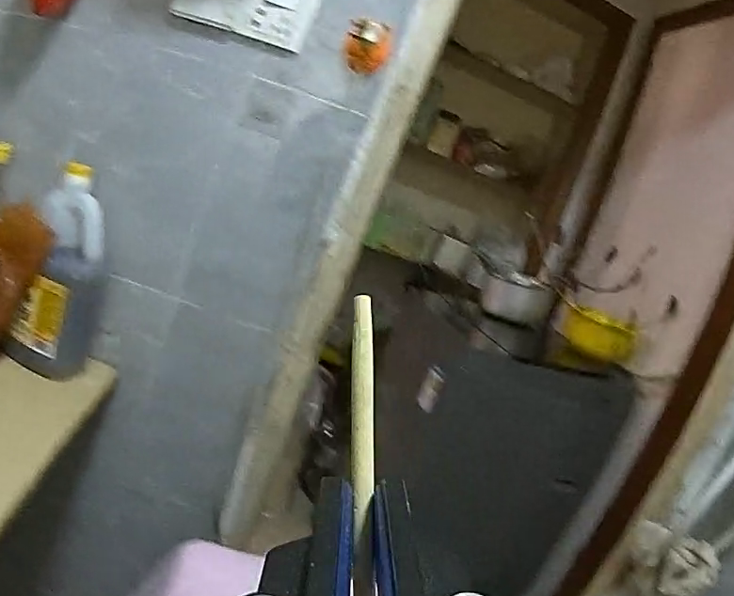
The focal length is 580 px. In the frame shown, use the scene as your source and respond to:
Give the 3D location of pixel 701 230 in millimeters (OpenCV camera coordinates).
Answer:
(849, -186, 1295)

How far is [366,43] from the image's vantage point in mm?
657

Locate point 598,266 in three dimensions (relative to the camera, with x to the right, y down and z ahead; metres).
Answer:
(0.735, -0.109, 1.739)

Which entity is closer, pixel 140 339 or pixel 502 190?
pixel 140 339

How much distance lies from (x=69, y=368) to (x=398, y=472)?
0.865m

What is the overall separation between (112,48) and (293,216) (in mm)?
328

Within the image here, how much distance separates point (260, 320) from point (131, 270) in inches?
7.22

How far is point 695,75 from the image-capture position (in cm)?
147.3

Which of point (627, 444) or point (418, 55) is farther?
point (627, 444)

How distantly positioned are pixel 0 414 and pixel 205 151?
1.291ft

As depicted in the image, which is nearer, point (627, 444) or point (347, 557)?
point (347, 557)

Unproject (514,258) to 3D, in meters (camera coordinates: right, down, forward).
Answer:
(0.512, -0.143, 1.976)

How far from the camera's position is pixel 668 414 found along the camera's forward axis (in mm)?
977

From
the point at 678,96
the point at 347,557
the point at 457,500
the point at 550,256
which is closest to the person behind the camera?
the point at 347,557

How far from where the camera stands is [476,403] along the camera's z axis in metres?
1.211

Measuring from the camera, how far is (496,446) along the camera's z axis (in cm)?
124.4

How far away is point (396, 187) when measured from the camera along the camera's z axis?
2.074 m

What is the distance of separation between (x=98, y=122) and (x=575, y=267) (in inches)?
63.44

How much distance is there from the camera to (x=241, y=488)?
2.635ft

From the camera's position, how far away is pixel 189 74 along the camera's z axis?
66.1 cm

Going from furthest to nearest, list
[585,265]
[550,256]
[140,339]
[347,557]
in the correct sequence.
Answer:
[550,256]
[585,265]
[140,339]
[347,557]

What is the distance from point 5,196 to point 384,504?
758 millimetres

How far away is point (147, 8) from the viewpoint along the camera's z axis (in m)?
0.632
